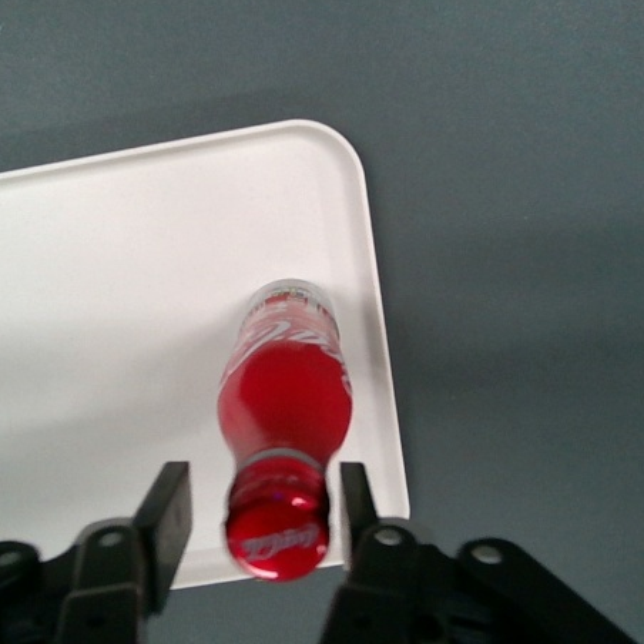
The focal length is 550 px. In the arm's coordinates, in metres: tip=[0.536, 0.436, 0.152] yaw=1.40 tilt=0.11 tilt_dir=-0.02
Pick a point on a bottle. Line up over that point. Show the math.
Bottle: pixel (287, 388)
Spot straight below the gripper: (257, 491)
Offset right in the image ≈ 0.009 m
Offset up in the image ≈ 0.019 m
Image right, in the arm's axes = (cos(yaw), sin(yaw)) = (cos(1.40), sin(1.40)) = (0.170, 0.985)
Image up, in the arm's axes = (-sin(yaw), cos(yaw)) = (-0.985, 0.170)
Move = offset right · image right + offset up · image up = 0.009 · (0.170, 0.985) + 0.019 · (-0.985, 0.170) = (-0.017, 0.012) m
Target = tip + move = (0.536, 0.436) + (-0.017, 0.012) = (0.519, 0.448) m
Length of the move = √((-0.017)² + 0.012²) = 0.021 m
Lined up already (within 0.02 m)? 0.021 ≥ 0.02, so no
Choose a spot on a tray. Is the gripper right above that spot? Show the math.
Tray: pixel (33, 326)
Spot straight below the gripper: (257, 491)
Offset right in the image ≈ -0.135 m
Offset up in the image ≈ 0.005 m
Image right, in the arm's axes = (cos(yaw), sin(yaw)) = (cos(1.40), sin(1.40)) = (0.170, 0.985)
Image up, in the arm's axes = (-sin(yaw), cos(yaw)) = (-0.985, 0.170)
Move = offset right · image right + offset up · image up = -0.135 · (0.170, 0.985) + 0.005 · (-0.985, 0.170) = (-0.028, -0.132) m
Target = tip + move = (0.536, 0.436) + (-0.028, -0.132) = (0.508, 0.304) m
Length of the move = √((-0.028)² + (-0.132)²) = 0.135 m
Lined up (within 0.02 m)? 0.135 ≥ 0.02, so no
